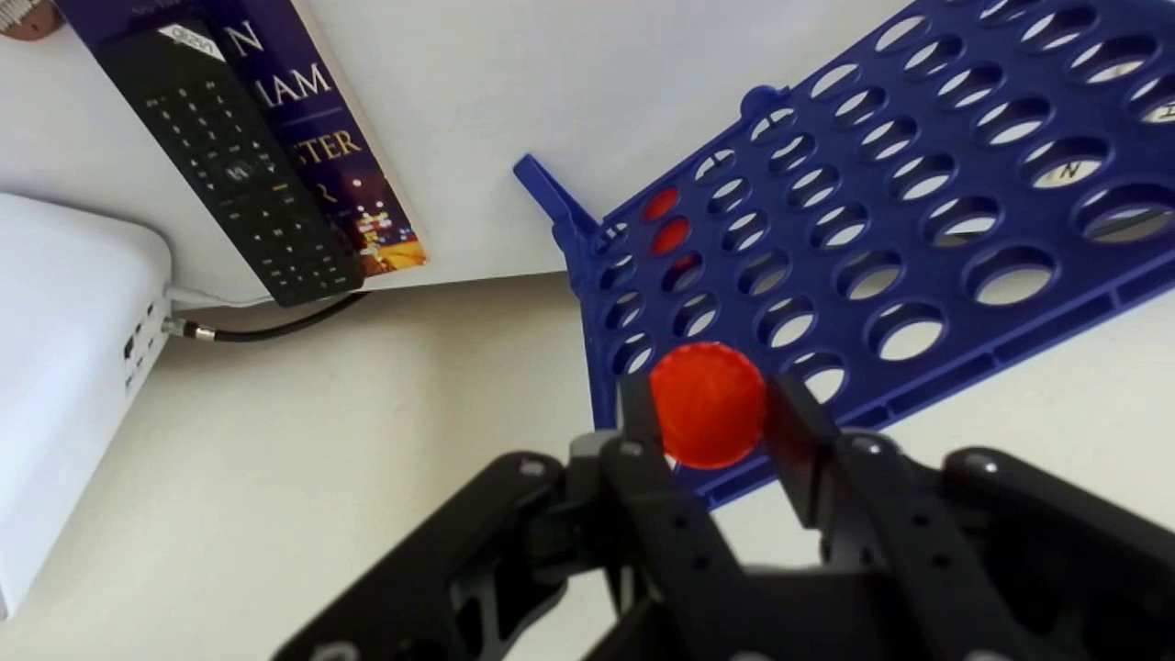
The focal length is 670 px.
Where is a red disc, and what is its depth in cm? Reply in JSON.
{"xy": [705, 408], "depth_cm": 16.2}
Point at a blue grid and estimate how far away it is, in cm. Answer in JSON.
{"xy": [900, 228], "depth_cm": 25.0}
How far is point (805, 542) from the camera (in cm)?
38.0
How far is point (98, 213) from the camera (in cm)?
39.3
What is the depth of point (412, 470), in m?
0.421
